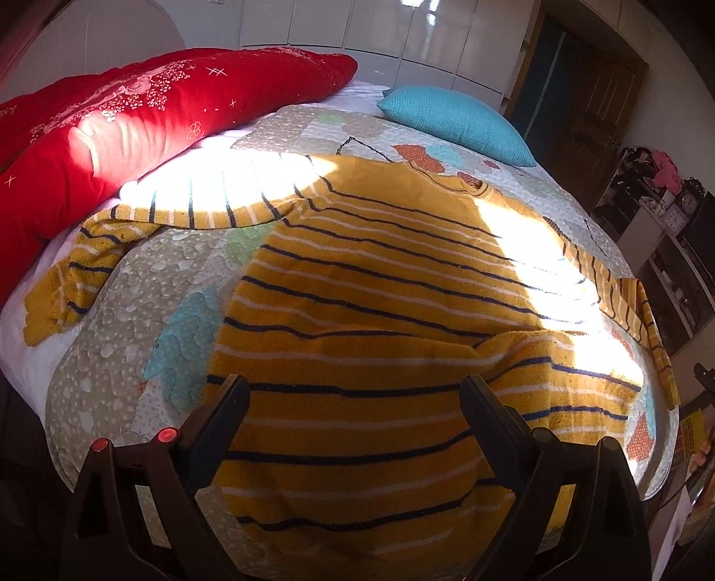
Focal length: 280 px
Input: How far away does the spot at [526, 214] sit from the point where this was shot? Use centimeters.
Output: The camera is 37.2 cm from the spot at [526, 214].
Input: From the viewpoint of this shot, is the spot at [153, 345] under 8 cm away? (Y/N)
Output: N
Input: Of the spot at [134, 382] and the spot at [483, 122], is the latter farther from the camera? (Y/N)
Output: Y
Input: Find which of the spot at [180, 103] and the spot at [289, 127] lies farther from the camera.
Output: The spot at [289, 127] is further away.
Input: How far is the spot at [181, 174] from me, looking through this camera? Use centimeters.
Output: About 31.0 cm from the camera.
